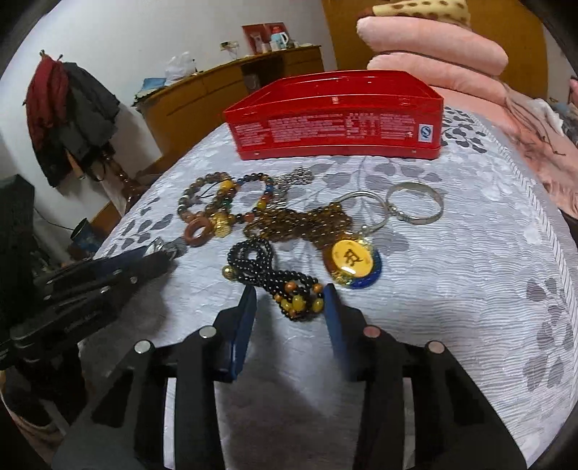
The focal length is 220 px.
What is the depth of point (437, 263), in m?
0.118
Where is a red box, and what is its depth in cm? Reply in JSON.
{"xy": [386, 113], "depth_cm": 17.3}
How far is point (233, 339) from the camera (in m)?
0.075
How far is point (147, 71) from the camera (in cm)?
115.1
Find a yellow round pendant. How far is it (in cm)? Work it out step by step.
Position in the image: (352, 258)
Edge pixels: (332, 247), (372, 268)
Size in pixels = sqrt((372 - 332)**2 + (268 - 247)**2) = 45 px
Actual size ~ 2.8 cm
Distance from the camera = focal length * actual size / size in pixels = 220 * 2.8 / 45 = 13.7 cm
